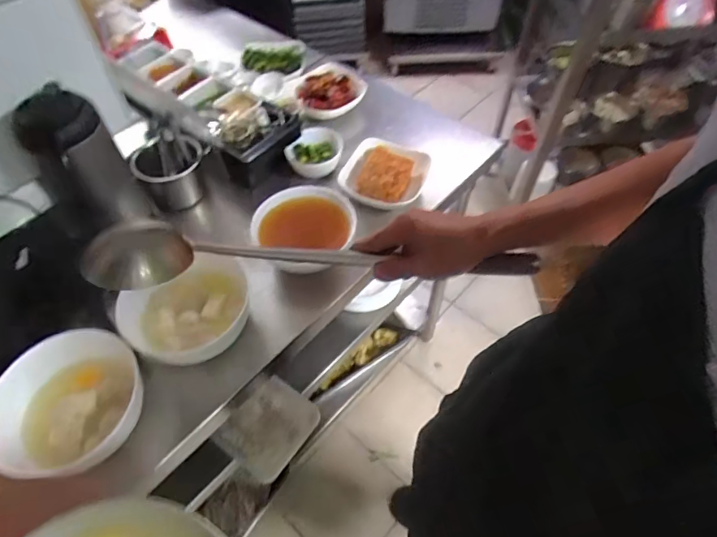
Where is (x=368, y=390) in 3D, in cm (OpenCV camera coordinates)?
(2.9, 39.4, 146.9)

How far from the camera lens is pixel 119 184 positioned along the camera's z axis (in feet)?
2.44

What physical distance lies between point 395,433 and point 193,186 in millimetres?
1007

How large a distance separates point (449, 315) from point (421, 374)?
0.726 ft

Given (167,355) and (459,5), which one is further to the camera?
(459,5)

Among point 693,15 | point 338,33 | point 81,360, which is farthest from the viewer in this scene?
point 338,33

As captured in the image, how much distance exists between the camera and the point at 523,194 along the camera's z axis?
165.6cm

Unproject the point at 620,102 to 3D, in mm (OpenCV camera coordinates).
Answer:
(829, -526, 1496)

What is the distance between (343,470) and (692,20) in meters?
1.58

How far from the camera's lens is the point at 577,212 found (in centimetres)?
46.4

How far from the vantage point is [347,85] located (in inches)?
39.95

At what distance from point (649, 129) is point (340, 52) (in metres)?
1.48

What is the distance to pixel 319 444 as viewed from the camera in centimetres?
139.4

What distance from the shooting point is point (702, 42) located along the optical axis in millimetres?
1579

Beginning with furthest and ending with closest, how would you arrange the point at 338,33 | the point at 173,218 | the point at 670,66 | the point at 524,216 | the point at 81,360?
the point at 338,33 → the point at 670,66 → the point at 173,218 → the point at 81,360 → the point at 524,216

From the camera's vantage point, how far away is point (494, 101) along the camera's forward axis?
2.35 meters

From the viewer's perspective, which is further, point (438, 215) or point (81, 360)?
point (81, 360)

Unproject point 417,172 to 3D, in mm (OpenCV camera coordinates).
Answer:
(109, -179, 855)

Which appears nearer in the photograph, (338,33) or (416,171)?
(416,171)

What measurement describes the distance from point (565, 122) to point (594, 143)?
141 mm

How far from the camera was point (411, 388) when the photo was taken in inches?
59.35

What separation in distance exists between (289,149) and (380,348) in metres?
0.73

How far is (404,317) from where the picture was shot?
1380 mm
